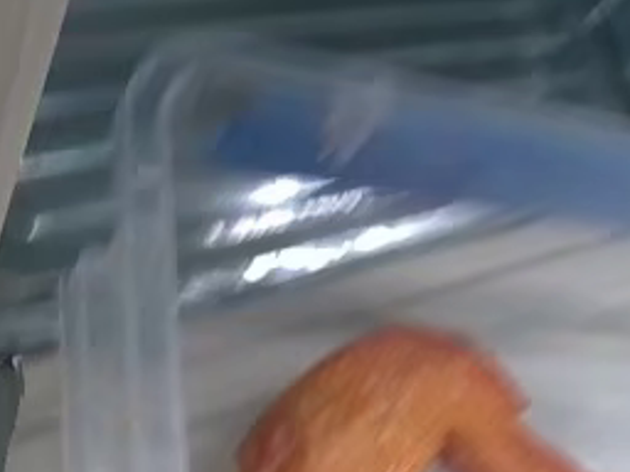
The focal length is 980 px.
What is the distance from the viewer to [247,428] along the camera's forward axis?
0.193 metres

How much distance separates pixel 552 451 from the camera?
0.739ft

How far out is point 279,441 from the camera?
7.25 inches

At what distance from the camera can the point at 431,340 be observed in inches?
7.95

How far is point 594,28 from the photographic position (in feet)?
0.964

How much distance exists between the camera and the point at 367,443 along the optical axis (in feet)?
0.619

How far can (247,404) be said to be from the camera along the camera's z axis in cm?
19.8

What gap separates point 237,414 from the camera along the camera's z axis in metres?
0.196
